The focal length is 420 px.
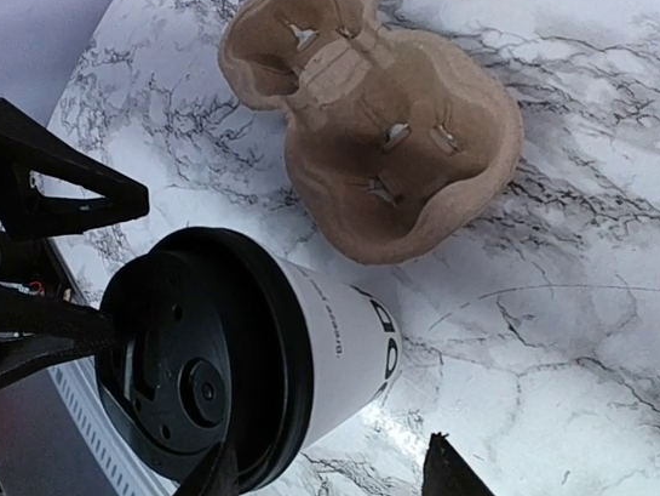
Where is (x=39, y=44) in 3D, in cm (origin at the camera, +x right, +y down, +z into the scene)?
(-43.1, -30.3, 46.6)

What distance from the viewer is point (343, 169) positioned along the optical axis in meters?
0.22

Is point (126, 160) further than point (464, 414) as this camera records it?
Yes

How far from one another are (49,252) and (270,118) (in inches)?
13.31

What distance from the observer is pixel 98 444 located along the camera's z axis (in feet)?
1.10

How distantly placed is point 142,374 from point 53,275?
37.9 cm

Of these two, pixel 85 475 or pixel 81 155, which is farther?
pixel 85 475

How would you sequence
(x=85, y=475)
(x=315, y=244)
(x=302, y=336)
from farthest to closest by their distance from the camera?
(x=85, y=475) > (x=315, y=244) > (x=302, y=336)

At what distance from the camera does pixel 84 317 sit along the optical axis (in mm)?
106

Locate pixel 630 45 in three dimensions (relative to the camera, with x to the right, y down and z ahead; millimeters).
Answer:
(163, -110, 168)

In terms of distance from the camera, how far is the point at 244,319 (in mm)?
106

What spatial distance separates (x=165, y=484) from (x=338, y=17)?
37.3 centimetres

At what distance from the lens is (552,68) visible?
0.623ft

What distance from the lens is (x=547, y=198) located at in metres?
0.18

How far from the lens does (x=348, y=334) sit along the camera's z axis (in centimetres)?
13.6

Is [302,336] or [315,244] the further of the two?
[315,244]

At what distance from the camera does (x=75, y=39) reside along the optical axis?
49.9 cm

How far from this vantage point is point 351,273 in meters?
0.23

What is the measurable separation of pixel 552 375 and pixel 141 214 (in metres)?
0.19

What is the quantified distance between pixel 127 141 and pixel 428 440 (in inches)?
14.42

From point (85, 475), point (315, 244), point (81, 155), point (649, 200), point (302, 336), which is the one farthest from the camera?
point (85, 475)

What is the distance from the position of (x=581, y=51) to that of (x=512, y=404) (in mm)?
188

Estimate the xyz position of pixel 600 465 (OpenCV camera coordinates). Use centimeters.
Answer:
(12.8, 10.2, 15.1)
